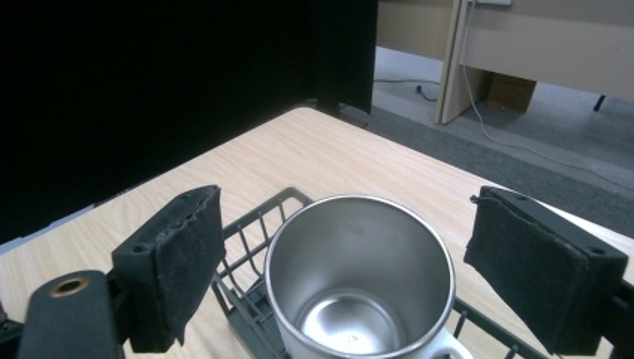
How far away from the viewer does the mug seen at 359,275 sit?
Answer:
0.21 m
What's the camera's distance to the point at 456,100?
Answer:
1.68 m
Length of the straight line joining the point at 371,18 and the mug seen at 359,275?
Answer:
1.44 m
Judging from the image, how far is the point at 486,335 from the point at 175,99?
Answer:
1.04 m
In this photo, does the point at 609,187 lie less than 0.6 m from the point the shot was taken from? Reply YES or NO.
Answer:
NO
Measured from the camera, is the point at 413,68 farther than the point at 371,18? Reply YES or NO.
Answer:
YES
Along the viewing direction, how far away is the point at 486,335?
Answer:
0.26 m
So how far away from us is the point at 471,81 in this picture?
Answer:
1.67 m
